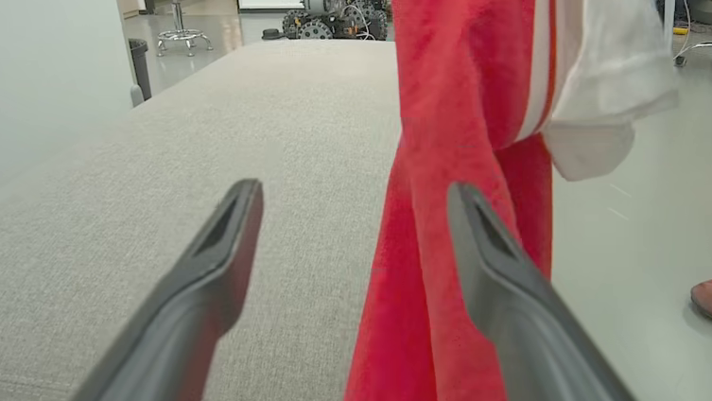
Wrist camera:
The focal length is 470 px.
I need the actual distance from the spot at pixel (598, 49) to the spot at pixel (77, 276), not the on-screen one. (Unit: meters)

roughly 0.374 meters

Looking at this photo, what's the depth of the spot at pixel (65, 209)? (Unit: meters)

roughly 0.427 meters

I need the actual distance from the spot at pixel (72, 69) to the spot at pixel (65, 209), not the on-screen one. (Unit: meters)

roughly 0.762 meters

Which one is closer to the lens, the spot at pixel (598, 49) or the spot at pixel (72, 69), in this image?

the spot at pixel (598, 49)

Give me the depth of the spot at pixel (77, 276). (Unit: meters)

roughly 0.354 meters

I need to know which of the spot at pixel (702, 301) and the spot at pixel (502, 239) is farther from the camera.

the spot at pixel (702, 301)

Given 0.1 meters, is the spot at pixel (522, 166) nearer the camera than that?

no

